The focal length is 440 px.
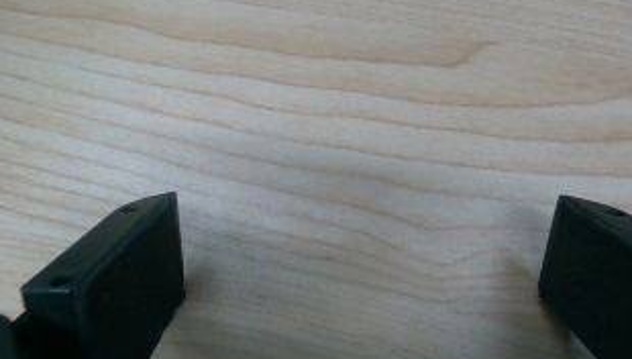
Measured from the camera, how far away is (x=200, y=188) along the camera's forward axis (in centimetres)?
11.3

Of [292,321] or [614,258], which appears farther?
[292,321]

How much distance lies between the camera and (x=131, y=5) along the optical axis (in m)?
0.147

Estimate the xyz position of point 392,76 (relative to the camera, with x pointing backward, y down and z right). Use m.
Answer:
(-0.131, -0.030, 0.022)

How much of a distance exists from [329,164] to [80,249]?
0.065m

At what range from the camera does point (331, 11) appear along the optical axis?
145mm

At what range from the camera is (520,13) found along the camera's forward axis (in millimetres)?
144

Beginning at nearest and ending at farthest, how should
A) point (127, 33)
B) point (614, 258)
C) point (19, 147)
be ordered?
point (614, 258), point (19, 147), point (127, 33)

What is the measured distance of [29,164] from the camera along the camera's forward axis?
117 mm

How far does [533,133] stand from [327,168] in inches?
2.25

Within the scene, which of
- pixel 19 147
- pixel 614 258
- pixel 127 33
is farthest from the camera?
pixel 127 33

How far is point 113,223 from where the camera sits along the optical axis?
75 millimetres

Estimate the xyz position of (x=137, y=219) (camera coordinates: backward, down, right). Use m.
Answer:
(-0.076, 0.007, -0.031)

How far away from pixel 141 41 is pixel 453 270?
11.3cm

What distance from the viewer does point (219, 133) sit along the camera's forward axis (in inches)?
4.78

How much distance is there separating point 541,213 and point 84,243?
10.0 cm

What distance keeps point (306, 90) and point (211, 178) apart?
3.8cm

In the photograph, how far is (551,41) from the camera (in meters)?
0.138

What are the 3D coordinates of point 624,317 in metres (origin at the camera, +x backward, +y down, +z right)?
(-0.068, 0.022, 0.049)

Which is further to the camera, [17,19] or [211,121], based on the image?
[17,19]

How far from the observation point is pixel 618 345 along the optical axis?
69mm

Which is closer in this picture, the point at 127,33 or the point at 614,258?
the point at 614,258
